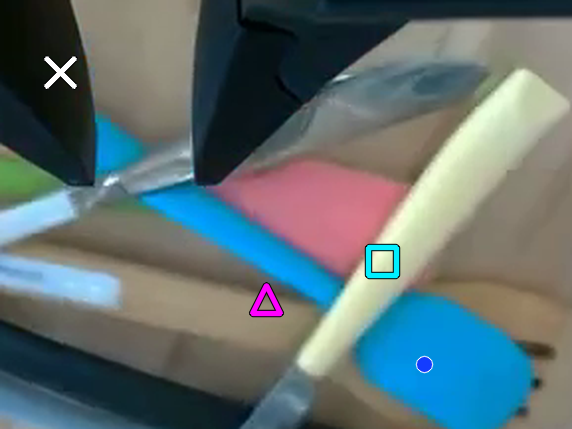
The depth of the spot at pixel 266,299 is 0.215 m.
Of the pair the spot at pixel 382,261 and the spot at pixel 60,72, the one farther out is the spot at pixel 382,261.
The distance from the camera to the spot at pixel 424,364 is 0.213 m.
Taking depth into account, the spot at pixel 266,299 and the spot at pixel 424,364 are 0.055 m apart.
